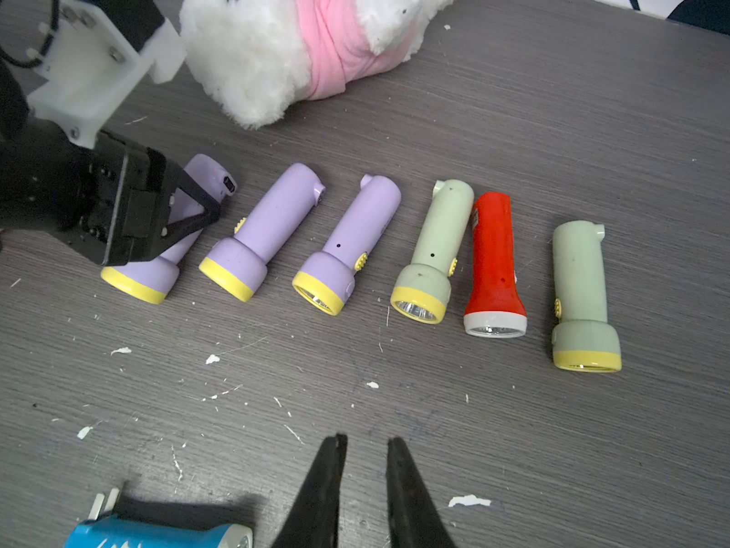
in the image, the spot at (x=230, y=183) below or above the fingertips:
above
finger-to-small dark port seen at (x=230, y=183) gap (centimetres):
26
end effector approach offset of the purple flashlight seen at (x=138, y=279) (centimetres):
15
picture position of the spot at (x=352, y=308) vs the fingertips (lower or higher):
higher
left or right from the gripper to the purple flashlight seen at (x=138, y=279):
left
